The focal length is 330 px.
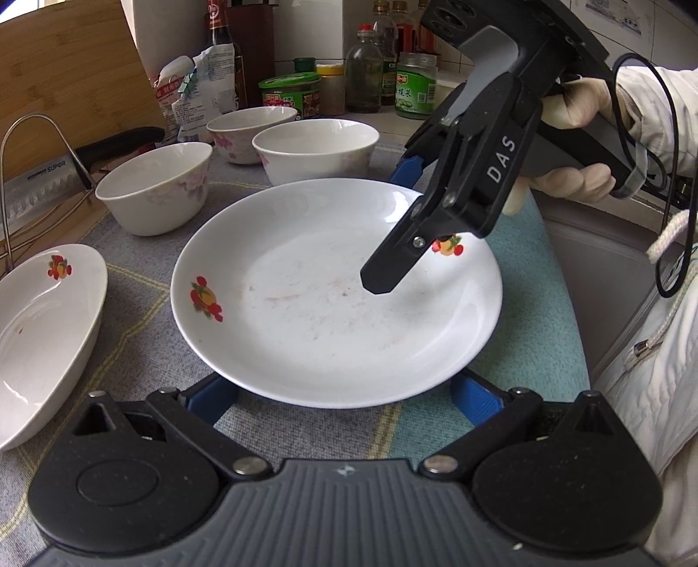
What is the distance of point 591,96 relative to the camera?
0.121 meters

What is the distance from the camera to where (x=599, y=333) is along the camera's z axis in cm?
65.6

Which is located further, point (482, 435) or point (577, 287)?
point (577, 287)

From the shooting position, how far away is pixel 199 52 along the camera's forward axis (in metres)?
0.410

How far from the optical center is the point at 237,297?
184 millimetres

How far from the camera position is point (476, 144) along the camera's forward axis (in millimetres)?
116

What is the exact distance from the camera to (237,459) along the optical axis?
2.45 inches

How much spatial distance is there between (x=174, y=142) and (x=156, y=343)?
14.52 inches

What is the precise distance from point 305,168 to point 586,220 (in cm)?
55.5

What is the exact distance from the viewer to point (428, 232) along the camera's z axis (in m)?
0.134

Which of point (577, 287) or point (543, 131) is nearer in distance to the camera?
point (543, 131)

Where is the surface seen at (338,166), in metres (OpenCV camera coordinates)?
(-0.006, -0.097, 0.236)

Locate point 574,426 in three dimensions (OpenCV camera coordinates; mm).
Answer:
(60, 35, 64)

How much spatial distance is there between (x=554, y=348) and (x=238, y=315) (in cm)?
18.6

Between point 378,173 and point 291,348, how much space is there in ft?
0.761

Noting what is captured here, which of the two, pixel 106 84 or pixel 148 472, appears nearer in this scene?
pixel 148 472

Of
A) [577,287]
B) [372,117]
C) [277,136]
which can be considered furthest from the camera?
[577,287]

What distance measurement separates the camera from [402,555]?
0.038 metres

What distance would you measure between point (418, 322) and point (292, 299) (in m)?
0.072

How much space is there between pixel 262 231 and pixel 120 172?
6.81 inches

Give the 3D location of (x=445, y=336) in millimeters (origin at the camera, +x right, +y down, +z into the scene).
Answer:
(50, 22, 159)

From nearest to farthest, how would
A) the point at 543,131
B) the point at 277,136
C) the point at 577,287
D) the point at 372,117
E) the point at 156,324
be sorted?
the point at 543,131, the point at 156,324, the point at 277,136, the point at 372,117, the point at 577,287

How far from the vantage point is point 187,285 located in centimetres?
16.0
